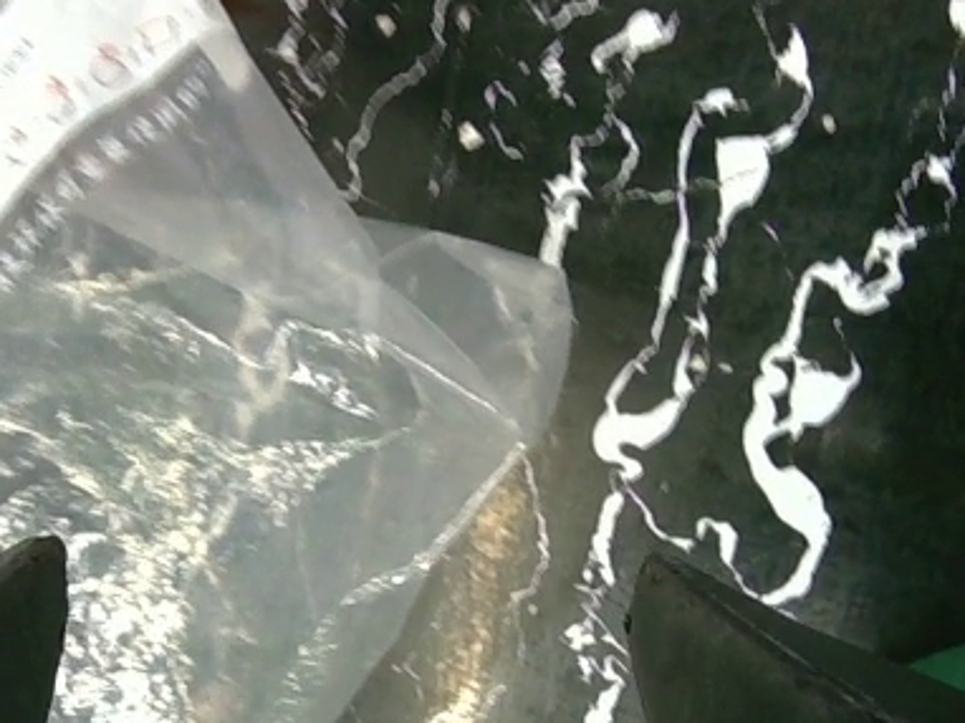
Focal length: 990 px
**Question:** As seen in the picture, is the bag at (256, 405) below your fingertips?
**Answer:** no

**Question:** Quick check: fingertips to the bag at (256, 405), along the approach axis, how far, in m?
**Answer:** 0.121

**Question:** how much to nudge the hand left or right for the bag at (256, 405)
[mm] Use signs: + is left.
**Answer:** +26

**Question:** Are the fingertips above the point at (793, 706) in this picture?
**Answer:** yes

